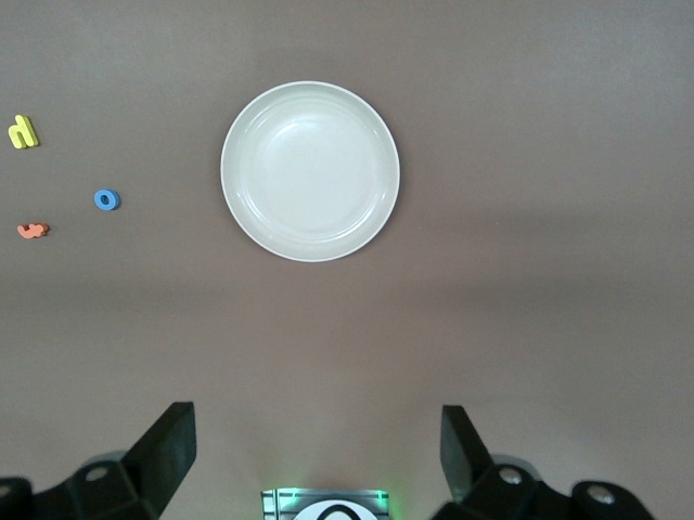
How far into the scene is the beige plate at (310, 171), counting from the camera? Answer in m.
0.482 metres.
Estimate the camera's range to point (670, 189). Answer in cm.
48.8 centimetres.
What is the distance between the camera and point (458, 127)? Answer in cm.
46.7 centimetres.
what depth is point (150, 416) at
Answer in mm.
605 millimetres.
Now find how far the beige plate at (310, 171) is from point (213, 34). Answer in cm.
17.5 centimetres.
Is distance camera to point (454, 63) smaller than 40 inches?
Yes.
